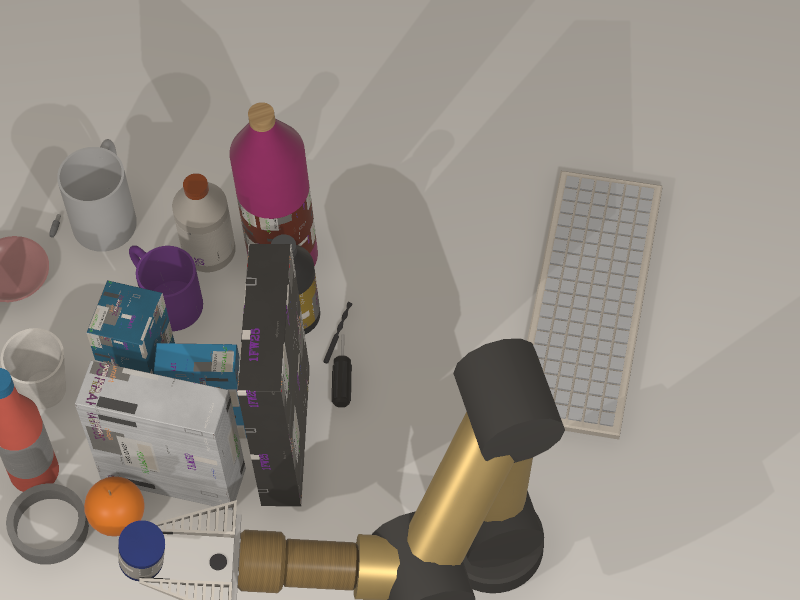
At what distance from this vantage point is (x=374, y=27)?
3.048 metres

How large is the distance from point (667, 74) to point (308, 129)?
474 millimetres

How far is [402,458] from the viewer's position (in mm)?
2729

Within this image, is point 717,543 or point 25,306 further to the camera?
point 25,306

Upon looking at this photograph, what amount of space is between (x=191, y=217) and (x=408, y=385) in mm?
332

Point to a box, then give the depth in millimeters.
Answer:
(162, 433), 2563 millimeters

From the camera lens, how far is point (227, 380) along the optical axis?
2621 mm

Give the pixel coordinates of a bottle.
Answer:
(204, 223)

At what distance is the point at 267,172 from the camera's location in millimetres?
2646

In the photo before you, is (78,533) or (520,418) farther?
(78,533)

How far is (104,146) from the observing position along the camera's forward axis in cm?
284.9

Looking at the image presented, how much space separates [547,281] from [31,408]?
655mm

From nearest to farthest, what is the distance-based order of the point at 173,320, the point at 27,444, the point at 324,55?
the point at 27,444 → the point at 173,320 → the point at 324,55

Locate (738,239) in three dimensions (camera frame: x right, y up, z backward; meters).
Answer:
(0.422, 0.076, -2.864)

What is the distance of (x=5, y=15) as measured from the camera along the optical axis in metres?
3.080

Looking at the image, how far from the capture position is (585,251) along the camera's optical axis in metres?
2.843

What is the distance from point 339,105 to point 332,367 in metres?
0.394

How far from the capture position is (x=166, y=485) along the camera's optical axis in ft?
8.818

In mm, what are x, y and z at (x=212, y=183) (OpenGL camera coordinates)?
(-229, 142, -2806)
